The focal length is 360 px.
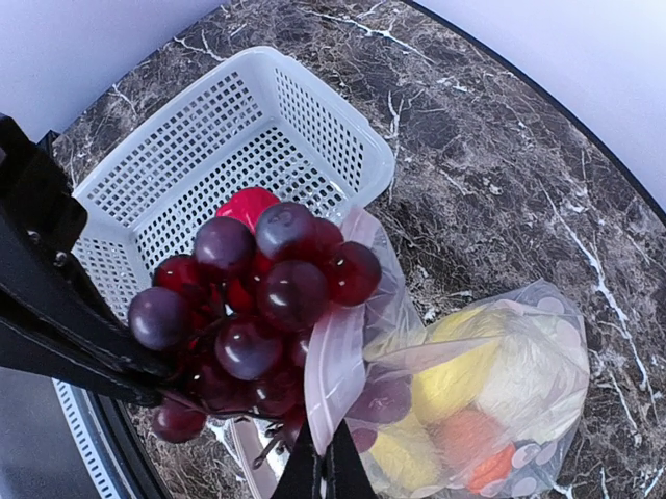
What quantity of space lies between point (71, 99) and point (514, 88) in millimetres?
838

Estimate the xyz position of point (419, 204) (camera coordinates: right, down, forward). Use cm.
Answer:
(10.9, -5.2, 38.9)

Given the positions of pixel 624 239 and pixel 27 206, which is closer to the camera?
pixel 27 206

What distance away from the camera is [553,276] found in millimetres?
333

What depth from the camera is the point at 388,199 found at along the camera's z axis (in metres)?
0.399

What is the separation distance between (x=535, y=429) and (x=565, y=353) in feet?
0.218

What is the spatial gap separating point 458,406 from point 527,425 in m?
0.065

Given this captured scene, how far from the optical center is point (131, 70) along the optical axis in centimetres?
60.5

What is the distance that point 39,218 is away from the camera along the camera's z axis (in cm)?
11.4

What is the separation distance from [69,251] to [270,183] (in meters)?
0.317

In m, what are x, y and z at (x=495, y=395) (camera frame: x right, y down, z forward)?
(0.133, 0.112, 0.237)

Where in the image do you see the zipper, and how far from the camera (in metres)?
(330, 364), 0.095 metres

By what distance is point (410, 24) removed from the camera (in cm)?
48.2

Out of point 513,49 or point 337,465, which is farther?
point 513,49

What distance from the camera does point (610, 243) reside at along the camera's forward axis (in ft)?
1.068

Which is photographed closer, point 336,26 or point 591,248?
point 591,248

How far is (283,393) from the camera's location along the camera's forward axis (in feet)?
0.349

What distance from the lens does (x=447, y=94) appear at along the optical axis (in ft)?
1.402
